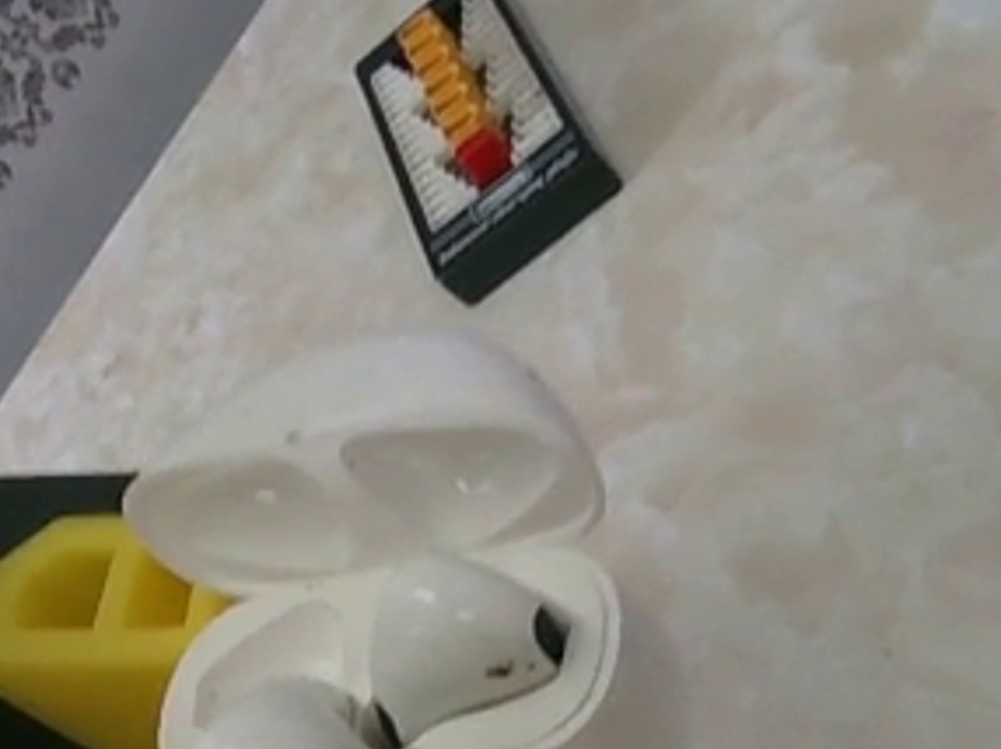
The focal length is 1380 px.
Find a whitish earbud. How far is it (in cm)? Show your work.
Pixel: (470, 638)
Edge pixels: (371, 669), (541, 595)
Apparent span = √((541 − 371)² + (669 − 595)²) = 185 px
Actual span ≈ 1.5 cm
Distance = focal length × actual span / apparent span = 1380 × 1.5 / 185 = 11.2 cm
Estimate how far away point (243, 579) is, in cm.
13.4
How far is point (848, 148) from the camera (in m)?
0.398
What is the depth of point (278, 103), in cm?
61.6
